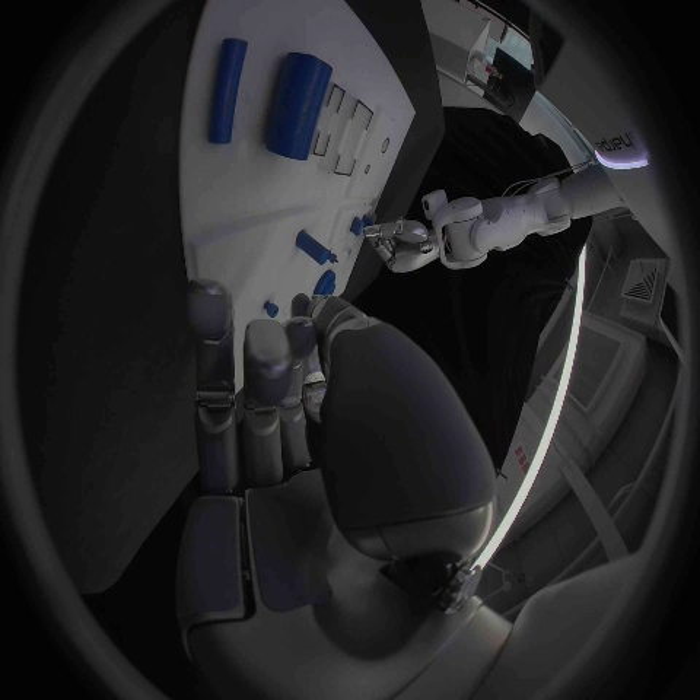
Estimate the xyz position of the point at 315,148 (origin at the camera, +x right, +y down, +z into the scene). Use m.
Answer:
(-0.025, -0.141, 0.135)

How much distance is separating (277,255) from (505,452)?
1490 millimetres

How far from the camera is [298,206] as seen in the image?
0.181 metres

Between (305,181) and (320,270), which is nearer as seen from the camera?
(305,181)

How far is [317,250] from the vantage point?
18.6 centimetres

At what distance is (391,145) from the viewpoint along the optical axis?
24.4cm

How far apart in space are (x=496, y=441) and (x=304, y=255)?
1343 mm

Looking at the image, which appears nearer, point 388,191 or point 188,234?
point 188,234

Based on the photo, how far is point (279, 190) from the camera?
147mm

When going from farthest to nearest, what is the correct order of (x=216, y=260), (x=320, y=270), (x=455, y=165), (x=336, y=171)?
(x=455, y=165) > (x=320, y=270) > (x=336, y=171) > (x=216, y=260)

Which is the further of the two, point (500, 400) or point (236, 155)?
point (500, 400)

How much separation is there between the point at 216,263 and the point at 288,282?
0.353ft

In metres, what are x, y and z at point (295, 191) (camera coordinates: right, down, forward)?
(-0.048, -0.123, 0.164)

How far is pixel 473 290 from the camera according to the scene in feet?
2.897

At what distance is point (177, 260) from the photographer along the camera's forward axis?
0.351ft

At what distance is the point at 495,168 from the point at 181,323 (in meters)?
1.669

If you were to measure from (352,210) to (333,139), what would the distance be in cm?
13.4

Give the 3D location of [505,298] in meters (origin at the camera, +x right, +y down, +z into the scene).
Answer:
(0.923, -0.238, 0.893)

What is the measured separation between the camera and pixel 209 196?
96mm

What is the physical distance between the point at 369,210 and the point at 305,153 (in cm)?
26.2

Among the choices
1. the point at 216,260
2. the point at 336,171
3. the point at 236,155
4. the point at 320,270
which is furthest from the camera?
the point at 320,270

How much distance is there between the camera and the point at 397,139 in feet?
0.814

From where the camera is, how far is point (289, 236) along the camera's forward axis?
179 millimetres
